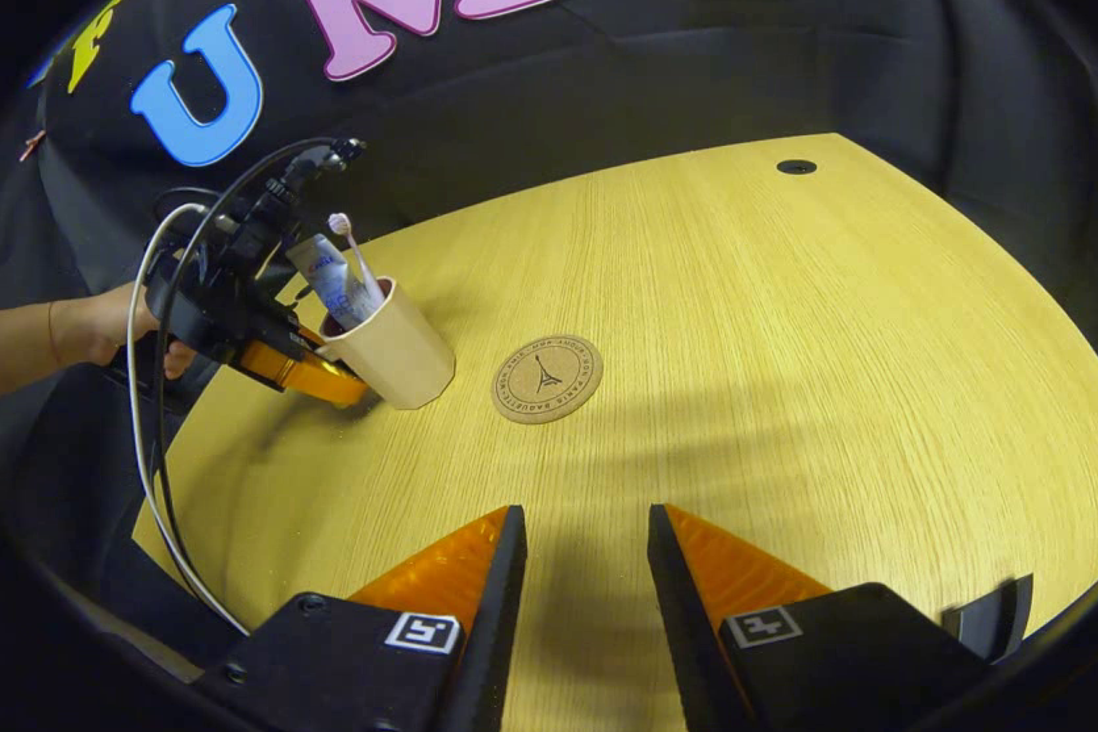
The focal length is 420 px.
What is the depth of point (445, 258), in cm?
55.0
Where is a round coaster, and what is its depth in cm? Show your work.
Location: (547, 379)
Opposite edges: (496, 404), (597, 353)
Size in pixels = sqrt((597 - 496)^2 + (404 - 353)^2) = 113 px
Real size ≈ 8.7 cm
Depth = focal length * real size / size in pixels = 420 * 8.7 / 113 = 32.3 cm
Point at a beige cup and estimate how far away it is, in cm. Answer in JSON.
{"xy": [389, 348], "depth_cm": 30.4}
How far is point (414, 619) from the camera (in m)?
0.07
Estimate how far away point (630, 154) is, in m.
0.58
